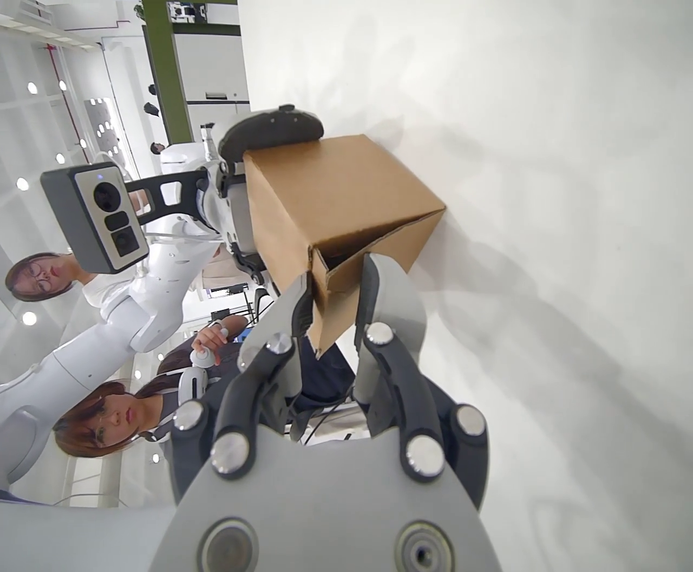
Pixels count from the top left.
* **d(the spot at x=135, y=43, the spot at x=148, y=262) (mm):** 7309
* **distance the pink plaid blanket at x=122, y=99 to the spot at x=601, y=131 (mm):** not in the image
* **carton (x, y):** x=331, y=201
